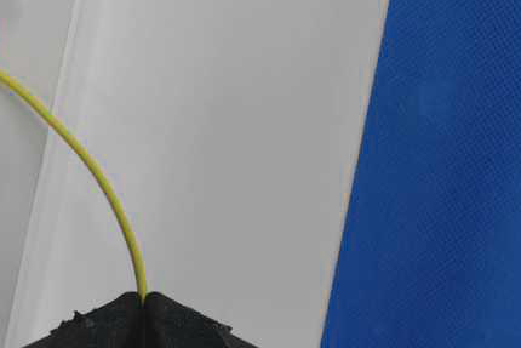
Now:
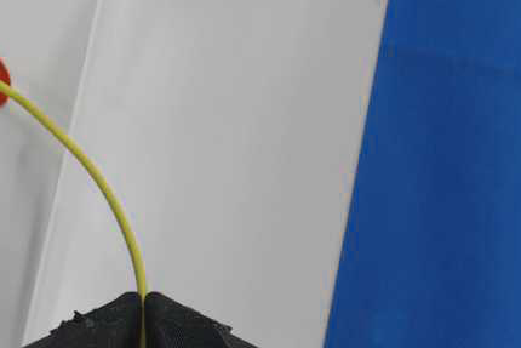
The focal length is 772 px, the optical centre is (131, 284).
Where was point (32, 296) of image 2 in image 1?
[66, 32]
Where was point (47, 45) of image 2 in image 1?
out of view
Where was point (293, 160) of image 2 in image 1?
out of view
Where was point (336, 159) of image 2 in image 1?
out of view
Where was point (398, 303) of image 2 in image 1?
[439, 71]
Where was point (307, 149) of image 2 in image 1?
out of view
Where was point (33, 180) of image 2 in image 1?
out of view
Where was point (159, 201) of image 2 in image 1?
out of view
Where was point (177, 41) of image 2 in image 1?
out of view
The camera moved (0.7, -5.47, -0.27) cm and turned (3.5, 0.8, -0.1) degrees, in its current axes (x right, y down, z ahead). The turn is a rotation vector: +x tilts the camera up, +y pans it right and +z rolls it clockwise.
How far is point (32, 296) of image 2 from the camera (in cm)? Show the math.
Match in image 1: (66, 32)
Lens distortion: small
With the camera's turn undone = (66, 32) rotated by (-3.5, -0.8, 0.1) degrees = (57, 83)
Disparity in y = 83 - 296 = -213 px
Pixels from centre = 83 - 284 = -201 px
Depth = (focal length × move down - pixels from centre × move ahead) / disparity = (772 × (-5.47) - (-201) × (-0.27)) / (-213) = (-4222.84 - 54.27) / (-213) = -4277.11 / (-213) = 20.1 cm
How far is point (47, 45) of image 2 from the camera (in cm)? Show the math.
Match in image 1: out of view, so can't triangulate
Depth by eye ≈ 20.0 cm
